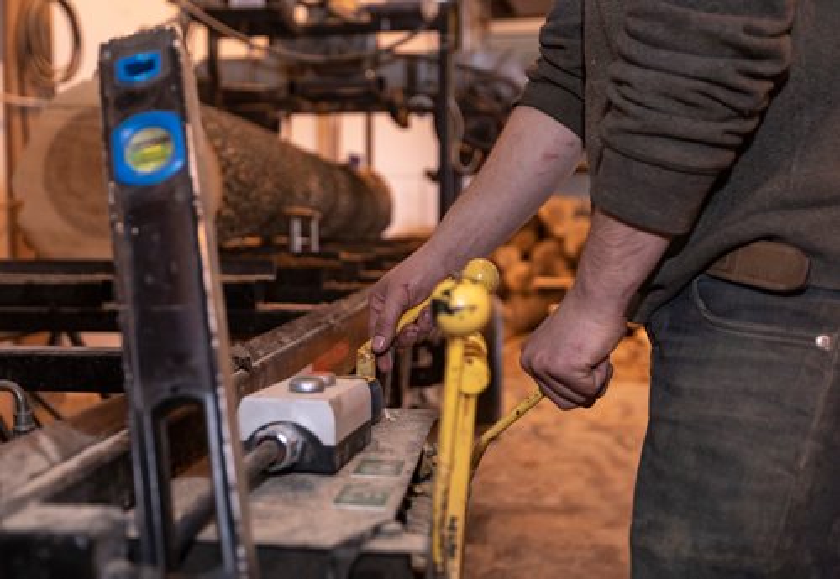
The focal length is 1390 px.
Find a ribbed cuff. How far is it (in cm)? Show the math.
Location: (649, 193)
Edges: (592, 178), (701, 207)
Size in the image = √((701 - 592)² + (207 - 178)²) = 113 px
Actual size ≈ 10.9 cm
Distance from the camera = focal length × actual size / size in the image = 1390 × 10.9 / 113 = 134.1 cm
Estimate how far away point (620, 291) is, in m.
1.414
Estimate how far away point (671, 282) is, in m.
1.503
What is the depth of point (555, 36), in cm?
173.5
